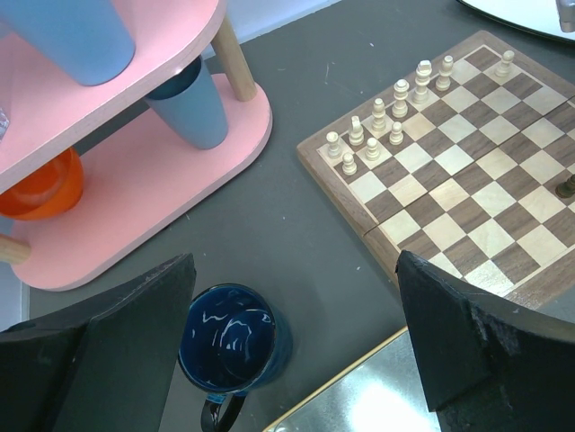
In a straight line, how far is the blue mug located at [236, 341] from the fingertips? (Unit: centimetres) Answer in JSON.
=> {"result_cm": 24.4}
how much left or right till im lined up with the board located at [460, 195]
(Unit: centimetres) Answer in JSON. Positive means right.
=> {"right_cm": 17.0}
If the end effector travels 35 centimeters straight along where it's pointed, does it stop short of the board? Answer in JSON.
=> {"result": false}
